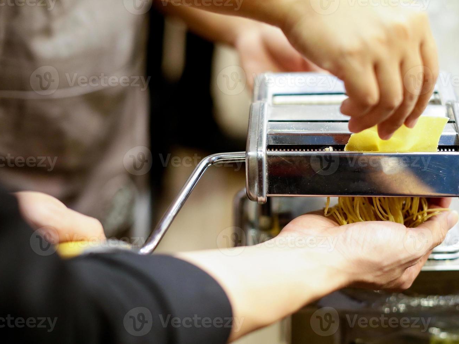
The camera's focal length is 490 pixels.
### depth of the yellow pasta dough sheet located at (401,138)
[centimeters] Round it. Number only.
43

